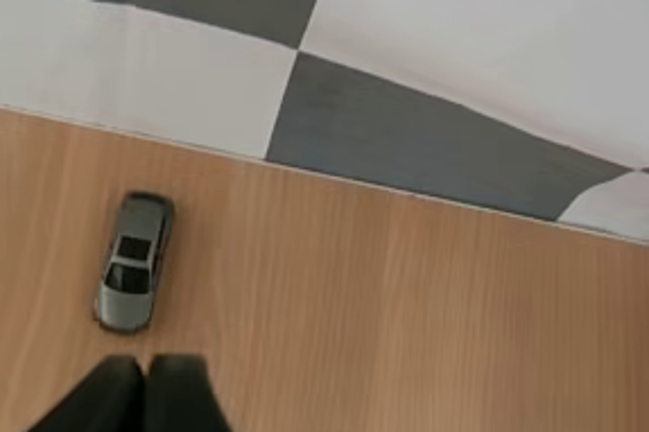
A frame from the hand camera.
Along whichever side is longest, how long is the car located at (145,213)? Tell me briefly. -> 0.063 meters end to end.
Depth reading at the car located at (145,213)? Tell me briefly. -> 0.406 meters from the camera.
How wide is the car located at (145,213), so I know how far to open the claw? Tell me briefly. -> The car located at (145,213): about 0.024 meters.
